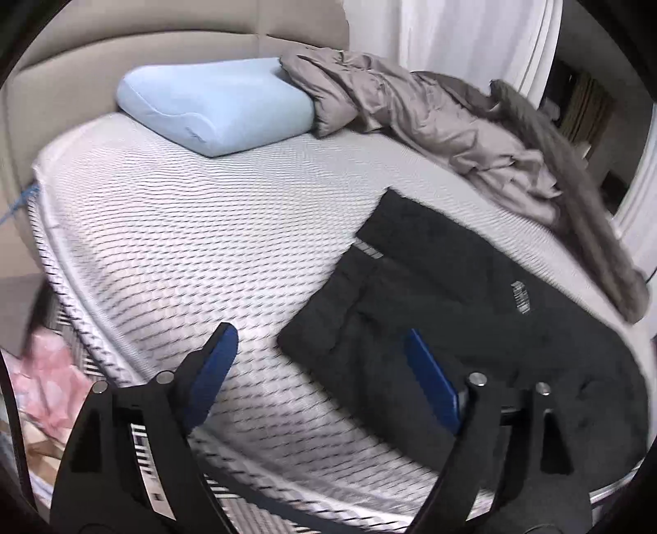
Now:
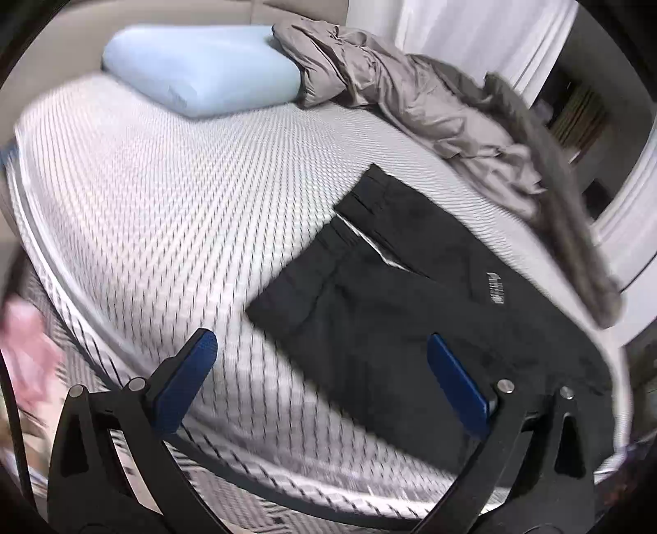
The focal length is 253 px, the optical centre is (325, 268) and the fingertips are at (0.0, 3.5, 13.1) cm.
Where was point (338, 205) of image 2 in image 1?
[358, 232]
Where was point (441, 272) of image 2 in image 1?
[465, 289]
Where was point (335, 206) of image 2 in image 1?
[355, 234]
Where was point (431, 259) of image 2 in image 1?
[454, 277]
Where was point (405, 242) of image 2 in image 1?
[427, 262]
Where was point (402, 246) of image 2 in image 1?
[423, 267]
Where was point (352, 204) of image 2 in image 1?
[372, 230]
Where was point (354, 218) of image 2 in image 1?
[374, 244]
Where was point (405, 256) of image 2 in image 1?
[428, 276]
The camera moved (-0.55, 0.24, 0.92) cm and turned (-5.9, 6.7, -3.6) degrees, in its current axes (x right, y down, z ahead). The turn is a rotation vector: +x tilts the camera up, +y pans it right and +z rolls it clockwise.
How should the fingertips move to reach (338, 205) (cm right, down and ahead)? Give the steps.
In image 1: (358, 232)
Lens distortion: small
With the camera's turn undone = (358, 232) rotated by (5.9, -6.7, 3.6) degrees = (332, 207)
Disparity in x = 332 - 338 = -6 px, too small to triangulate
Estimated depth ≈ 32.9 cm
Right of the camera ≈ 1.7 cm
Down from the camera ≈ -8.4 cm
Offset = (right, down, depth) - fingertips = (1.7, -8.4, 32.9) - (0.0, 3.5, 13.1) = (1.7, -11.9, 19.8) cm
Between the fingers? no
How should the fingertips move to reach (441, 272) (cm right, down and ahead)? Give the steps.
In image 1: (465, 289)
Lens distortion: too large to triangulate
Estimated depth ≈ 31.5 cm
Right of the camera ≈ 15.6 cm
Down from the camera ≈ 0.6 cm
Offset = (right, down, depth) - fingertips = (15.6, 0.6, 31.5) - (0.0, 3.5, 13.1) = (15.6, -2.9, 18.4) cm
Between the fingers? no
